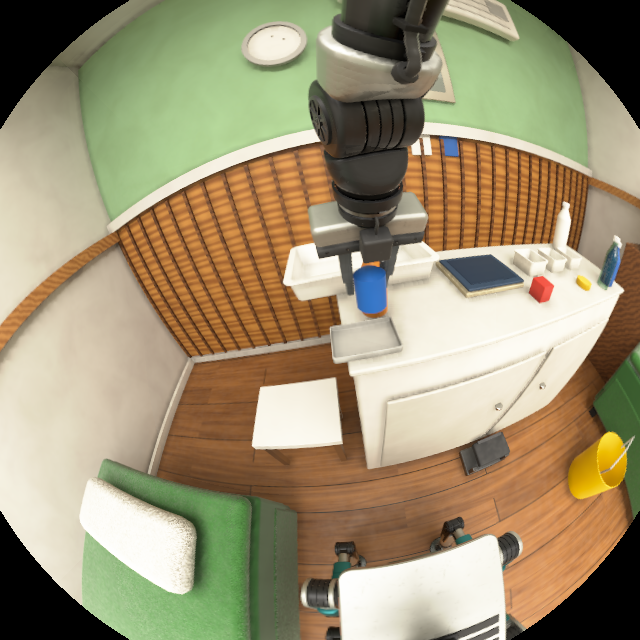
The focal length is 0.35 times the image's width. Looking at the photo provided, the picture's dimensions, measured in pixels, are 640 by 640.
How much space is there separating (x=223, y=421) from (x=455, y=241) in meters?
1.899

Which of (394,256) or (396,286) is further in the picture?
(396,286)

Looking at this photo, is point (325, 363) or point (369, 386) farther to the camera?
point (325, 363)

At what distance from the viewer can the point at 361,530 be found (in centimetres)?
67.3

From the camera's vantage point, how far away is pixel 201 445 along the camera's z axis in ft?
3.754

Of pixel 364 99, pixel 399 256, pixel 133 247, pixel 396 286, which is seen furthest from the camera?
pixel 133 247

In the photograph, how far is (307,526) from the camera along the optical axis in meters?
0.727

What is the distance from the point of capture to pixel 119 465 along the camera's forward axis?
530mm

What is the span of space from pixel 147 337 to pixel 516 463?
2449mm

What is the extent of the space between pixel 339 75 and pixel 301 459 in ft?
4.221

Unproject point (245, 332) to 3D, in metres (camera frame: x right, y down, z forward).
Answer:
(-0.545, 0.092, 1.580)

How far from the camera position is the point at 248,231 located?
1.142 metres

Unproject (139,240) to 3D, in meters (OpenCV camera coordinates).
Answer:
(-1.196, -0.527, 1.082)

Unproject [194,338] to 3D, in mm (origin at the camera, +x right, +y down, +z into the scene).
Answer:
(-1023, 151, 1629)

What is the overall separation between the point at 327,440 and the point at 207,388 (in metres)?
1.186

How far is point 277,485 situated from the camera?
0.916m

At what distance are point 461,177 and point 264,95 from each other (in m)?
1.148

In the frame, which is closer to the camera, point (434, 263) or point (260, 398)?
point (434, 263)

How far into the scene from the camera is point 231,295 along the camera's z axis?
4.588 ft

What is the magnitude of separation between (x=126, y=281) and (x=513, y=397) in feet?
7.202

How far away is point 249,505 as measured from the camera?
0.463 meters

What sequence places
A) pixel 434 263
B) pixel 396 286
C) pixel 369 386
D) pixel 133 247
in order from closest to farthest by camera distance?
pixel 369 386 → pixel 396 286 → pixel 434 263 → pixel 133 247

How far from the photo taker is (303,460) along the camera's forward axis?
3.321 feet
